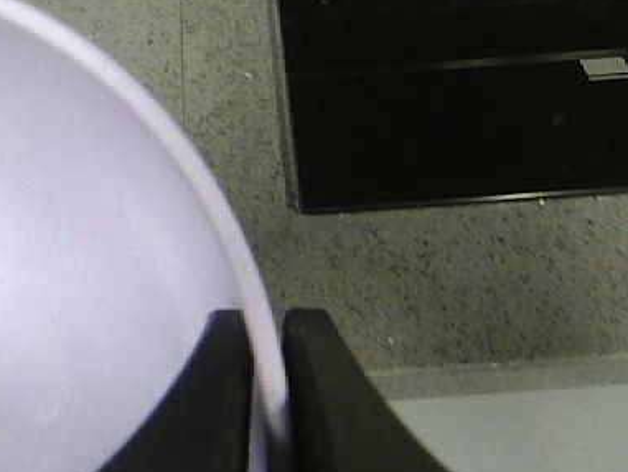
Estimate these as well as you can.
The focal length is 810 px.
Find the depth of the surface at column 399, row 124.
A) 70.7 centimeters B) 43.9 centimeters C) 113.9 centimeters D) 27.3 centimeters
B
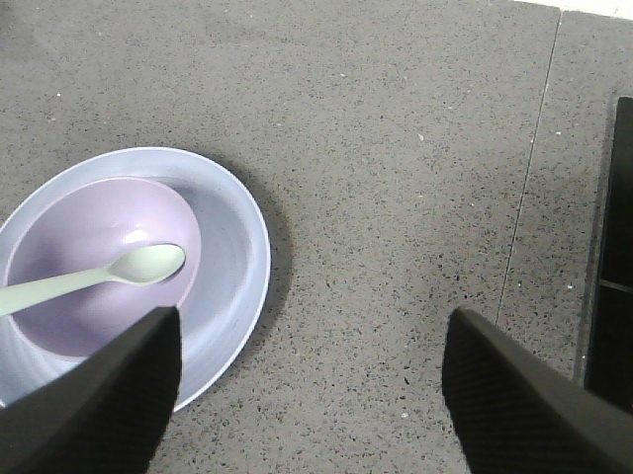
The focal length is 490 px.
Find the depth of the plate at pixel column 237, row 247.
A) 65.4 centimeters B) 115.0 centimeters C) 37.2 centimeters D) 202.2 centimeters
C
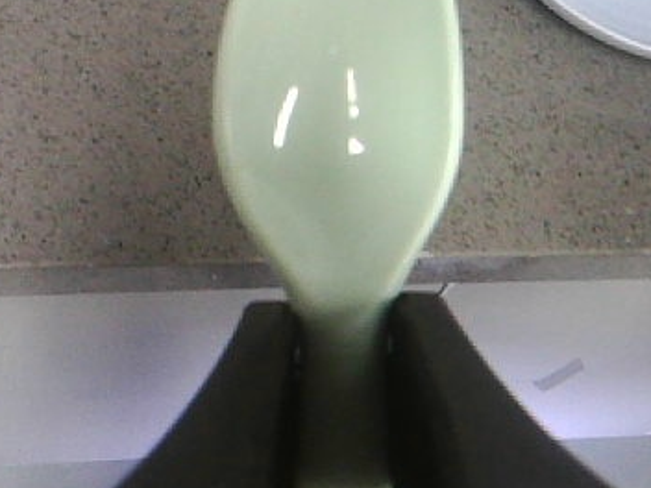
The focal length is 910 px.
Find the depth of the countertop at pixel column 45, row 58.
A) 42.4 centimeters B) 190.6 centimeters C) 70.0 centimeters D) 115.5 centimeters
A
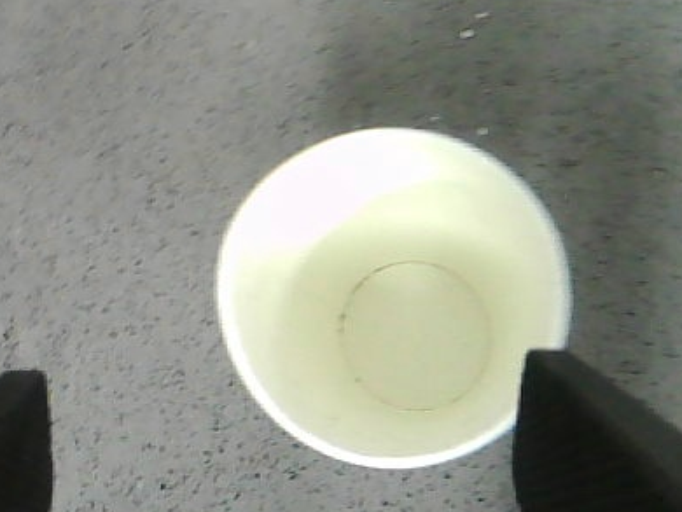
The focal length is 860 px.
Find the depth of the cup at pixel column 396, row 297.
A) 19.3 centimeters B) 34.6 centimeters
B
